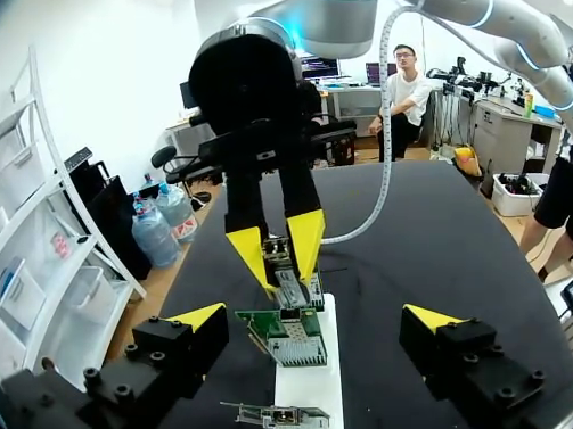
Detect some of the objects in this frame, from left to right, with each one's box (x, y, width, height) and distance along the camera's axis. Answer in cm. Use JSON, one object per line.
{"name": "clear plastic water jug", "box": [132, 204, 48, 65], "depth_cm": 134.3}
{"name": "clear plastic water jug", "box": [155, 183, 43, 61], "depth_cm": 151.2}
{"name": "computer monitor", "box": [180, 82, 17, 27], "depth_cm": 235.2}
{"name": "green circuit board", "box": [236, 307, 91, 59], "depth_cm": 19.2}
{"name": "computer monitor", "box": [366, 63, 32, 22], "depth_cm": 218.4}

